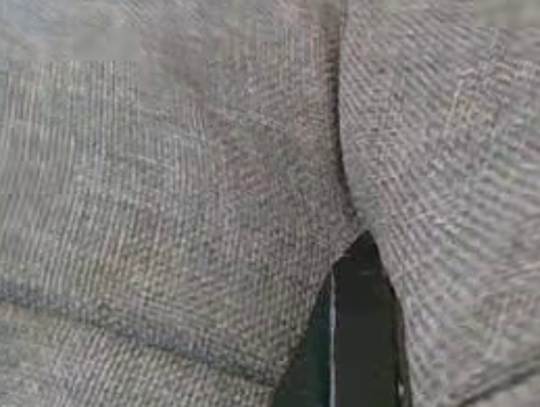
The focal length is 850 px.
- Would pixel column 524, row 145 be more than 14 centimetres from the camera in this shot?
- No
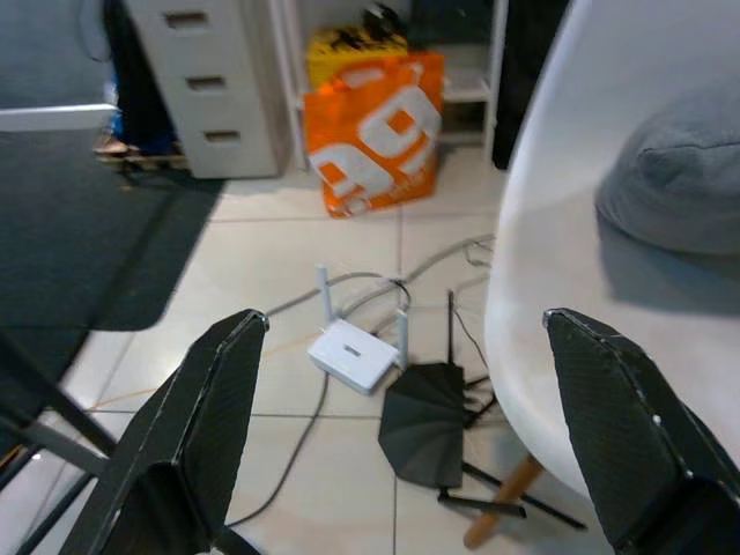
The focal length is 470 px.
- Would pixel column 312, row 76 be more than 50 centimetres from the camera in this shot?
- Yes
